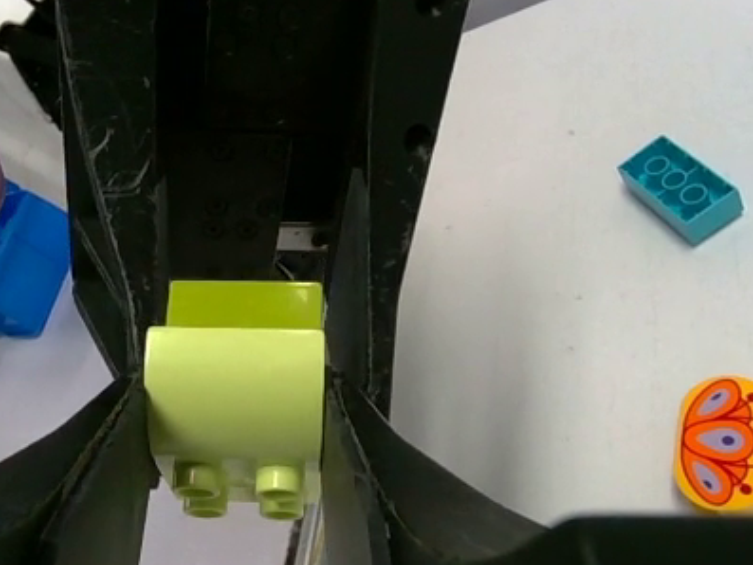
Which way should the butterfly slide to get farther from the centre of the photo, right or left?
Right
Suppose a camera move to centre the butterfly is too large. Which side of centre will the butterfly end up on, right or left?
Left
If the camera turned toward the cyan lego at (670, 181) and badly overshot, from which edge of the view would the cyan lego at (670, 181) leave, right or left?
Left
